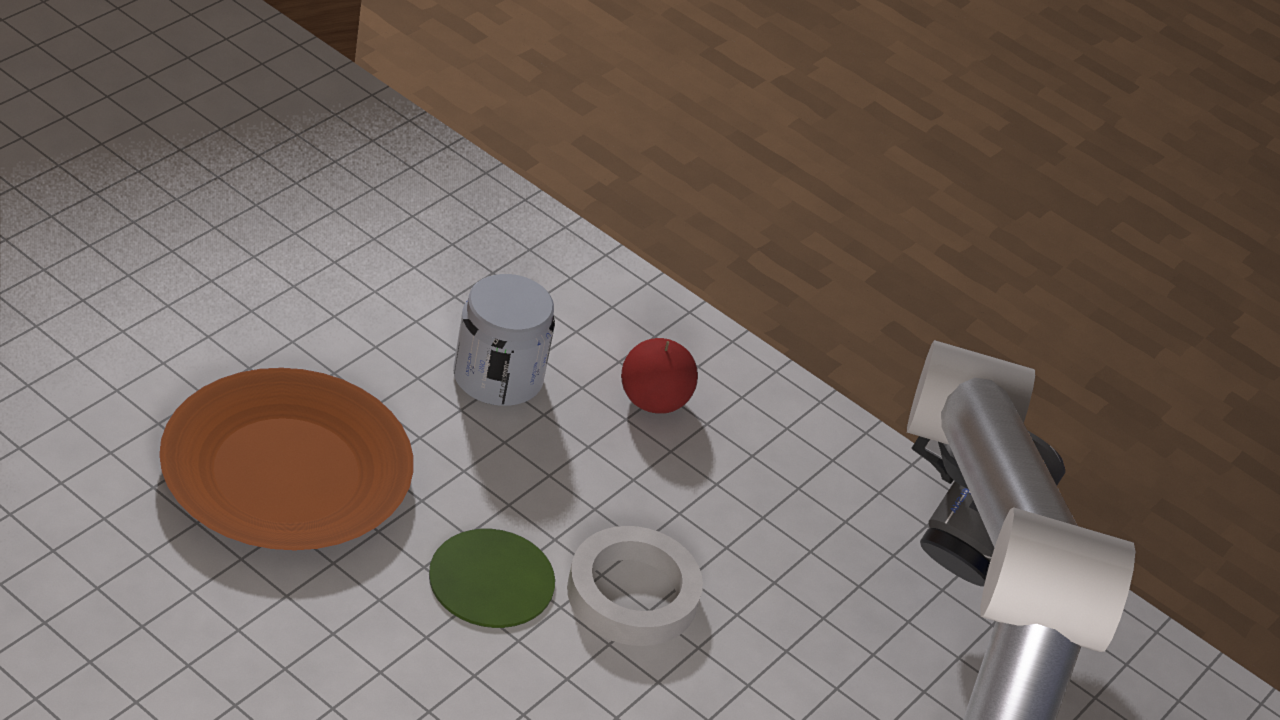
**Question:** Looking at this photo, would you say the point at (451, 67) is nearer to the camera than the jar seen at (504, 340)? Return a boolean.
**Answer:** false

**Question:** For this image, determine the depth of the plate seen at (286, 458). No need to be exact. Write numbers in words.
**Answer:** six feet

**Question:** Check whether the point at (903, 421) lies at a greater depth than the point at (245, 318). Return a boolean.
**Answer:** true

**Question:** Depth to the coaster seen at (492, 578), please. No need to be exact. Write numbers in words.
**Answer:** six feet

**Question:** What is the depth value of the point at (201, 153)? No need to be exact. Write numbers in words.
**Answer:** seven feet

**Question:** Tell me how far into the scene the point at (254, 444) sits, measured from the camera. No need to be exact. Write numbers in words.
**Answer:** six feet

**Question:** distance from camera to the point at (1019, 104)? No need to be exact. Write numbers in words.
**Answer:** twelve feet

